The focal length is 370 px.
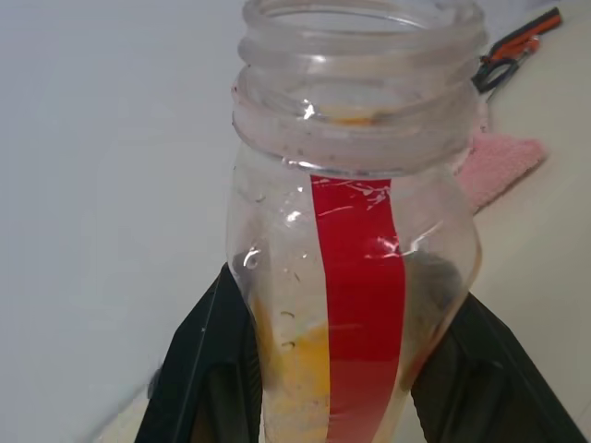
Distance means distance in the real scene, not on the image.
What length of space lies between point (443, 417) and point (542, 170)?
335mm

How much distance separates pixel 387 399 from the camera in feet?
0.232

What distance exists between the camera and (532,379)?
2.49 inches

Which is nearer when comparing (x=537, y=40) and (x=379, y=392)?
(x=379, y=392)

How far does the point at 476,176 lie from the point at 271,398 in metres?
0.314

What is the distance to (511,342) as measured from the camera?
0.225 ft

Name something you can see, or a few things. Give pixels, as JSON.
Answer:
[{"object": "bottle", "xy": [355, 240]}]

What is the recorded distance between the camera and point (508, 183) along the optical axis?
0.323 m

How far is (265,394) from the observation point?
0.248 feet

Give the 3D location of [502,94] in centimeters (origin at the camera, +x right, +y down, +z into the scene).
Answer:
(24.8, -15.7, 43.6)

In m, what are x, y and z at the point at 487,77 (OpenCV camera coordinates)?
(0.245, -0.190, 0.467)

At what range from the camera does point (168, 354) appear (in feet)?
0.203

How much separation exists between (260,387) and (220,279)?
23 millimetres

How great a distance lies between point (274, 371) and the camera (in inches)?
2.77

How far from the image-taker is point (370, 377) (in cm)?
6.6

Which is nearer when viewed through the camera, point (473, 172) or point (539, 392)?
point (539, 392)

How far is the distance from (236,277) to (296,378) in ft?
0.073

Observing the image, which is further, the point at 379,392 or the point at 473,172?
the point at 473,172
